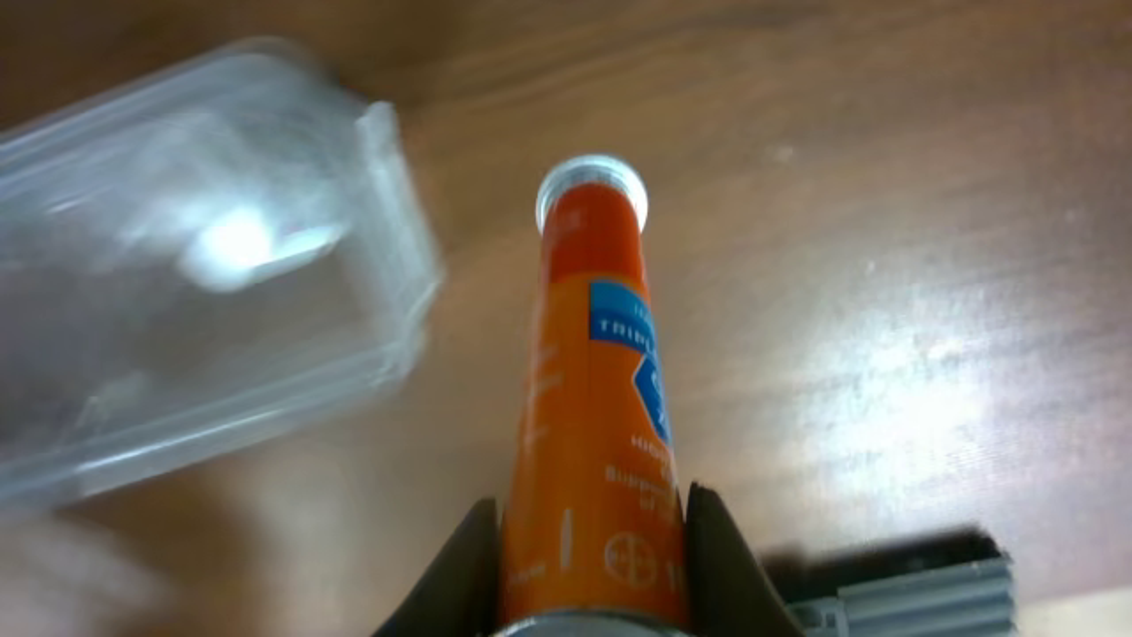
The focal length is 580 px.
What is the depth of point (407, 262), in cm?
31.3
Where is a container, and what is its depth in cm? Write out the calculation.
Location: (221, 268)
Edge pixels: (125, 87), (240, 446)
Apparent size = sqrt((240 - 125)^2 + (446 - 87)^2) = 377 px
Real size ≈ 20.9 cm
Distance = focal length * real size / apparent size = 580 * 20.9 / 377 = 32.2 cm
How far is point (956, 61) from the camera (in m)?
0.273
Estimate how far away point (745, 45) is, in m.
0.275
